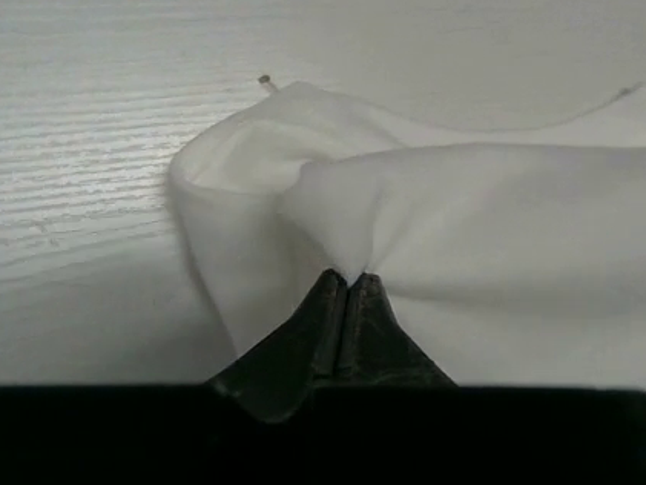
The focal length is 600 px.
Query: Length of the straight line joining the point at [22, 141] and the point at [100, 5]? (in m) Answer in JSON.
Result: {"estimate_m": 0.047}
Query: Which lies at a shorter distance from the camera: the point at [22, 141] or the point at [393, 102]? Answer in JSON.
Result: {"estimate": "point at [22, 141]"}
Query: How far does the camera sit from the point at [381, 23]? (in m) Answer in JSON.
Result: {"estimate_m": 0.212}
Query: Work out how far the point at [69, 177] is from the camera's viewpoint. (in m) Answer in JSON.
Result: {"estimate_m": 0.183}
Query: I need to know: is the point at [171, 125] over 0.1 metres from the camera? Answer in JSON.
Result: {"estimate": true}
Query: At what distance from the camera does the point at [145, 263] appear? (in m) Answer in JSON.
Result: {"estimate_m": 0.189}
